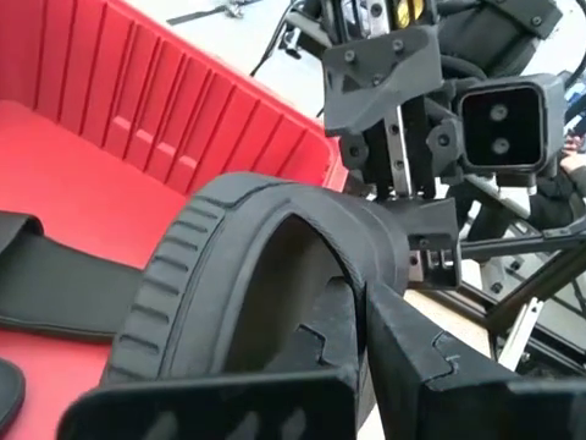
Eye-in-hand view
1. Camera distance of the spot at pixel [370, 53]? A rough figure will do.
Around 20 centimeters.
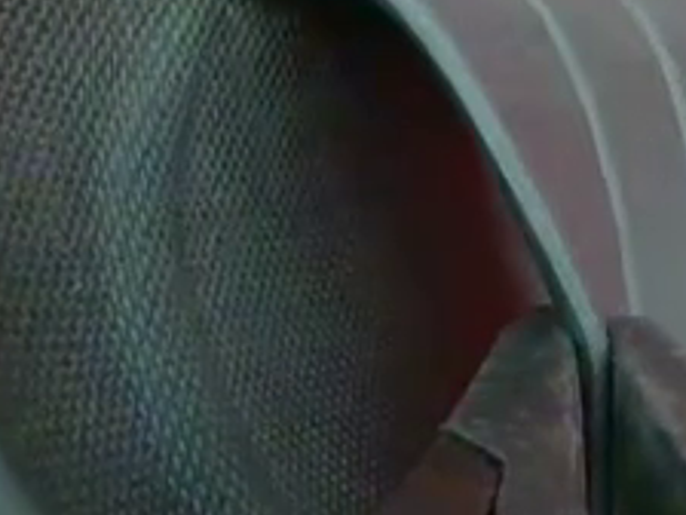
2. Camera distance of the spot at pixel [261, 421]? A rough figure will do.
Around 13 centimeters.
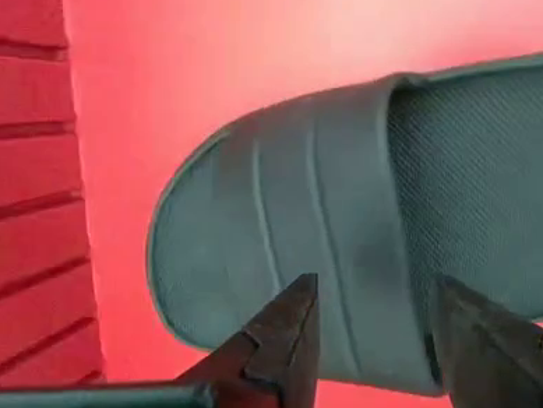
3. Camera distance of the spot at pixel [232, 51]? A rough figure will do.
Around 19 centimeters.
